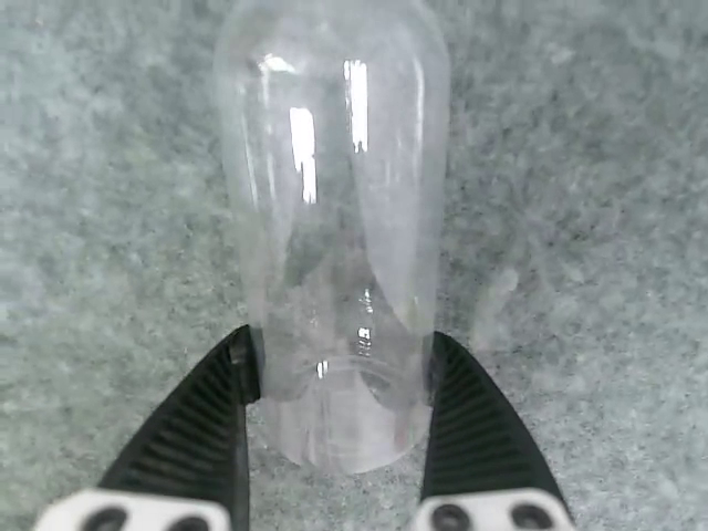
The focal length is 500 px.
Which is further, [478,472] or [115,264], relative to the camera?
[115,264]

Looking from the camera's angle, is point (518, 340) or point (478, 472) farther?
point (518, 340)

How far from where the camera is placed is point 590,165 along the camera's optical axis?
129 mm

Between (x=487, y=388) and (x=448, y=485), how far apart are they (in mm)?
28

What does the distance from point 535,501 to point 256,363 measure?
0.242 ft

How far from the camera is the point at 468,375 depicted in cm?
11.4

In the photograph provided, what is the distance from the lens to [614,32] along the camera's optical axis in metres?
0.118

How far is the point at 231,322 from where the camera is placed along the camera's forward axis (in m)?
0.142

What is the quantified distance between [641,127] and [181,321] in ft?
0.435

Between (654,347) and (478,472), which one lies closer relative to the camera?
(478,472)

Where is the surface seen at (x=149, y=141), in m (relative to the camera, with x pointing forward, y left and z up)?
(0.125, 0.053, 0.031)

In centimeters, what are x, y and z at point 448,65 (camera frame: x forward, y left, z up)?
(11.8, -2.0, 4.7)

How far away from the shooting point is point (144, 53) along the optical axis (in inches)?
4.64

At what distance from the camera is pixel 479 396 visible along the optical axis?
0.349ft

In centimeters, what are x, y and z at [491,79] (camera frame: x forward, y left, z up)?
(12.1, -3.1, 4.5)

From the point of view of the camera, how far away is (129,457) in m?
0.086

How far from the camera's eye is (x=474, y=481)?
85mm

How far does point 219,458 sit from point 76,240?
0.254 feet

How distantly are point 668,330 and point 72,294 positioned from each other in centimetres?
17.1

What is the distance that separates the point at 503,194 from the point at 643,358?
6.9cm

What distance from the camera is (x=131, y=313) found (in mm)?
142
